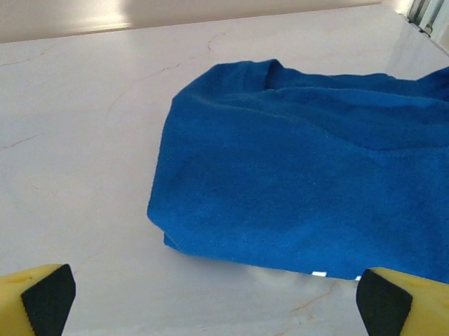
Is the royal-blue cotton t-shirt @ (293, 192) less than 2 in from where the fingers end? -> nope
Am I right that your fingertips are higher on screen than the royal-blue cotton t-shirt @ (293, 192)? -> nope
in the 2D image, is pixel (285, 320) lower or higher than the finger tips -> lower
